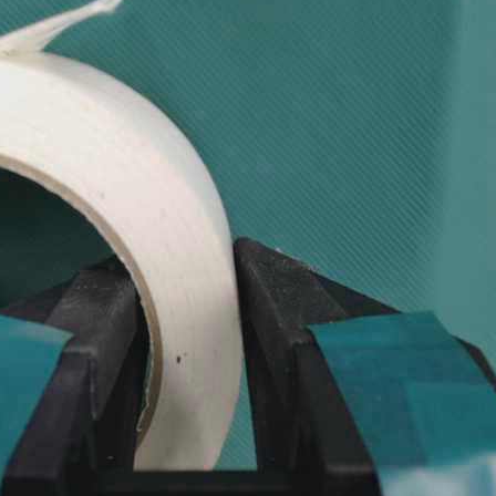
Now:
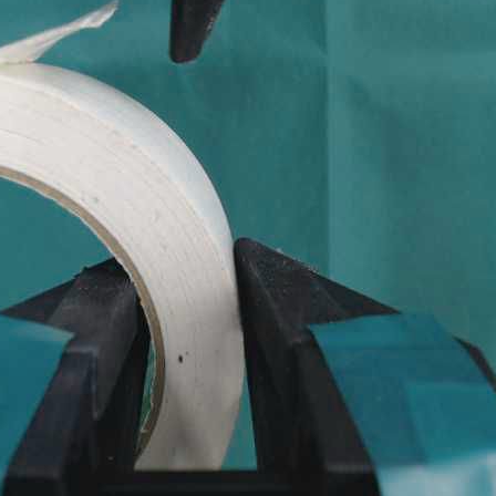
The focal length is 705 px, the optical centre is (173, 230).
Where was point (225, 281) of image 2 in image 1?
moved
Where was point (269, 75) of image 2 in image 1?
out of view
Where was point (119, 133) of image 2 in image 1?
moved
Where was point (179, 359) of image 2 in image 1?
moved
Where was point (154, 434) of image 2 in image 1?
moved
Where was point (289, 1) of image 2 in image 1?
out of view
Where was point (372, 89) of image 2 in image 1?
out of view
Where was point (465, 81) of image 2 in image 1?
out of view
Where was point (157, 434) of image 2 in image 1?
moved
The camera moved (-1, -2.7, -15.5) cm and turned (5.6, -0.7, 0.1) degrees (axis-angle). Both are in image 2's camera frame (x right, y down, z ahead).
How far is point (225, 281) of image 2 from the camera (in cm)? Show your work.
In image 1: it moved, so can't triangulate
Depth ~ 12.4 cm
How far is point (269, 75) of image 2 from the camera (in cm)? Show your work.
In image 1: out of view, so can't triangulate
Depth ~ 33.6 cm
